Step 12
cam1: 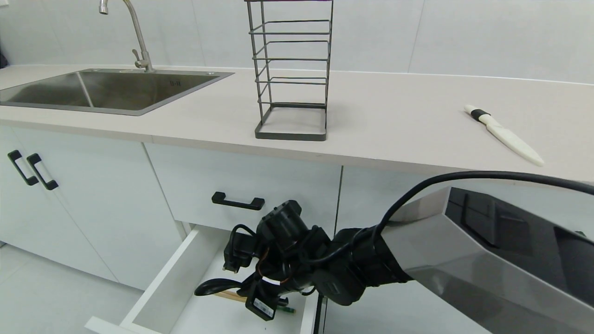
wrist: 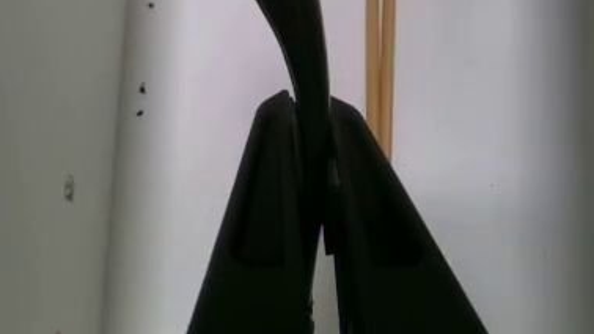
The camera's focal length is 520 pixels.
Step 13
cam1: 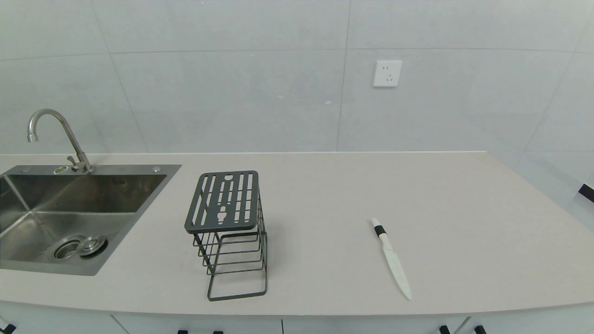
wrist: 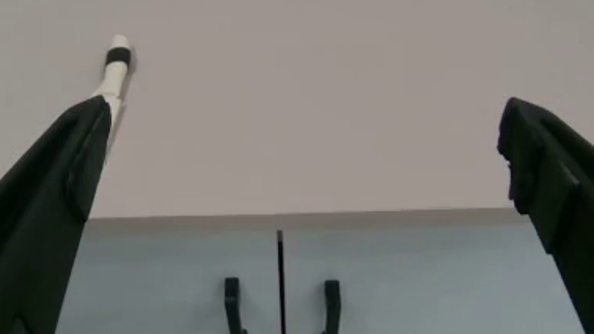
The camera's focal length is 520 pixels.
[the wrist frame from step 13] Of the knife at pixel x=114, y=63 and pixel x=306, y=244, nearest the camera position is pixel x=306, y=244.
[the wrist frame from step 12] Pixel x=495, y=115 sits 27.4 cm from the camera.
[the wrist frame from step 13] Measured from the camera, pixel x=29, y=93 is 46.6 cm away.
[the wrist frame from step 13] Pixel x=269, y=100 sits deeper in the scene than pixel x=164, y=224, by 8.4 cm.
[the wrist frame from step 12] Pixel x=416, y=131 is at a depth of 27.2 cm.
